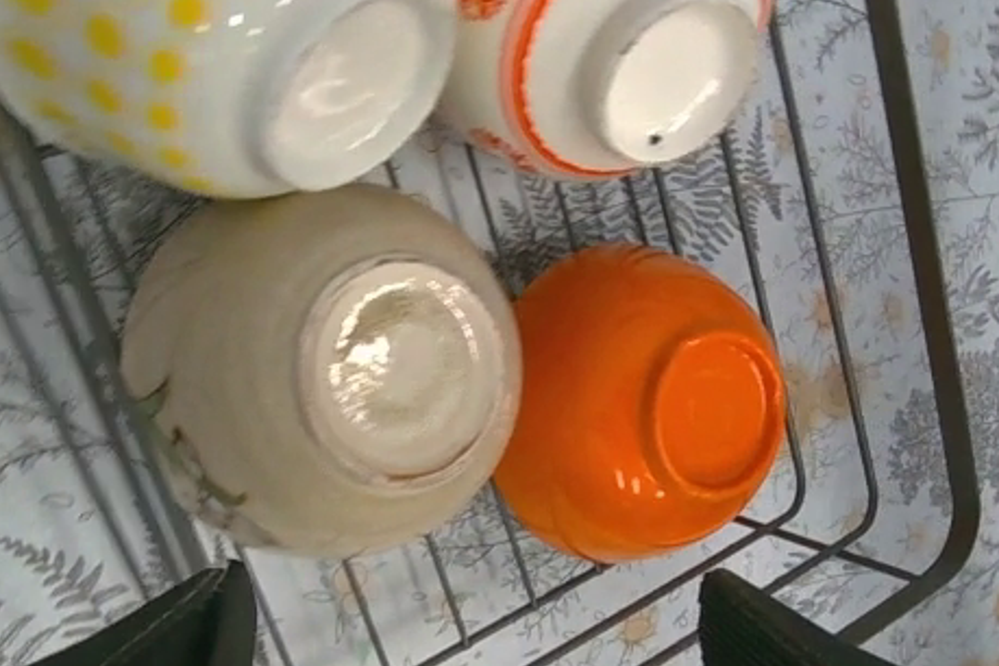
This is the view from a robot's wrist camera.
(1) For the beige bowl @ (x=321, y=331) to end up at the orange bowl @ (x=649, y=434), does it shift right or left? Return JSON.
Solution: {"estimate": "right"}
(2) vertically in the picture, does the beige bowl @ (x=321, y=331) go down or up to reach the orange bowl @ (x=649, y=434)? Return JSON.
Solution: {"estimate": "down"}
